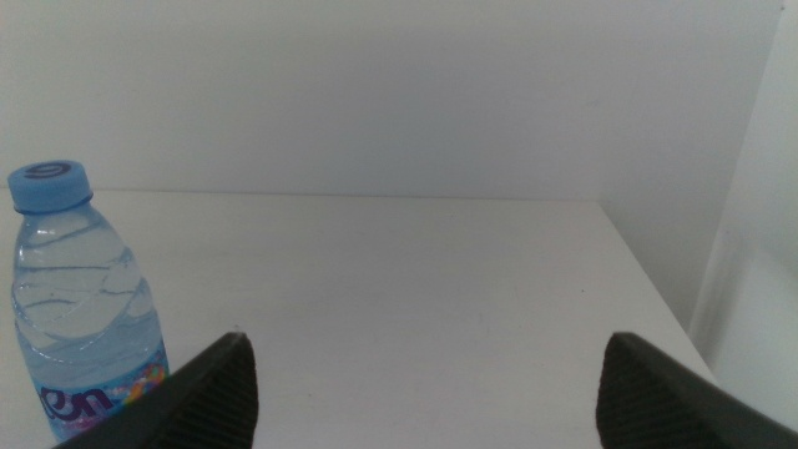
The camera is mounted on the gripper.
tcp to the bottle at x=90, y=337 along the approach axis, how far Answer: 5.3 inches
Left or right: where is the bottle at x=90, y=337 relative to the jaws? Answer: Left
